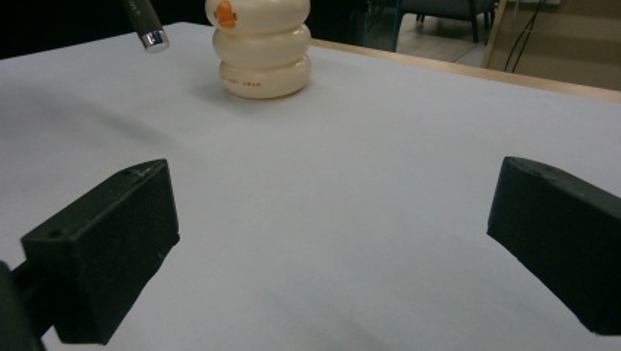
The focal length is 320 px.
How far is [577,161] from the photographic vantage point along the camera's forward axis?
8.98 inches

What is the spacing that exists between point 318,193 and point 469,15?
10.761ft

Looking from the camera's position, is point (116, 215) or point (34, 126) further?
point (34, 126)

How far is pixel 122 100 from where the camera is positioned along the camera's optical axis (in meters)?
0.346

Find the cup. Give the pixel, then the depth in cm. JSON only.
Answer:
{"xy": [259, 48], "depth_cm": 30.1}

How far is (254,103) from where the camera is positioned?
12.99 inches

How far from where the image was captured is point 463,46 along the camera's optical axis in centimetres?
276.7

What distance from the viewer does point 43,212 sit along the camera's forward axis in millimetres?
206

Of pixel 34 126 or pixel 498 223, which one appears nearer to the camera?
pixel 498 223

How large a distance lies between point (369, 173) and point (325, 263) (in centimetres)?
8.5

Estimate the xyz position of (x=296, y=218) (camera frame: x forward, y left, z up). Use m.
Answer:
(0.194, 0.008, -0.027)

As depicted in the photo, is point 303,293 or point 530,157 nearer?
point 303,293

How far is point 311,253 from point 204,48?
0.435m

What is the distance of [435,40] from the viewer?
2.936 m

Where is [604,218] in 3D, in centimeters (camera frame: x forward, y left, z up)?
(6.3, -5.9, -0.9)

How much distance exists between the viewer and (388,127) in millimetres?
280

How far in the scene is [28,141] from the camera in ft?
0.922

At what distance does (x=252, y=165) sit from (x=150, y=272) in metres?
0.168
